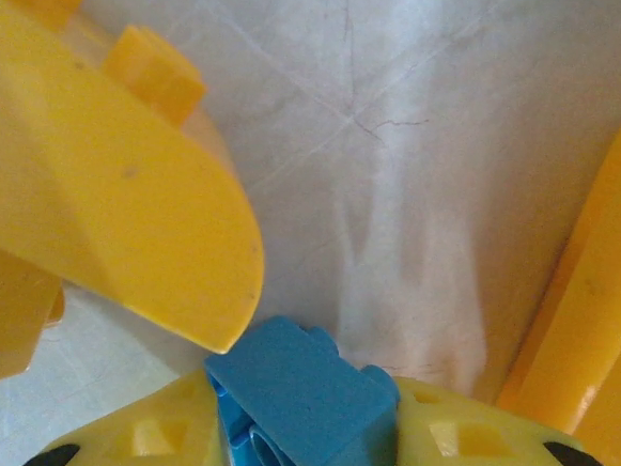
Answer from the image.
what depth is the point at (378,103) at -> about 2.9 inches
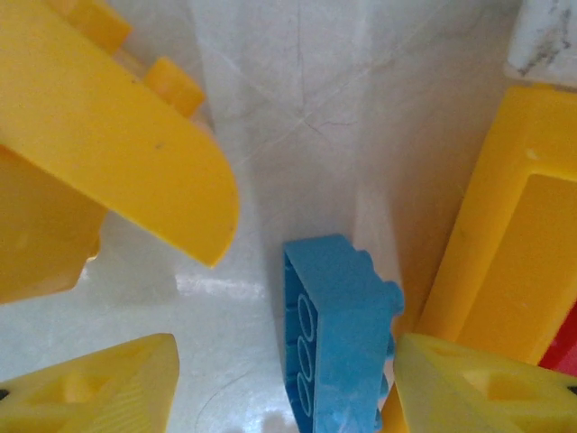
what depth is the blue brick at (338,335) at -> about 3.2 inches
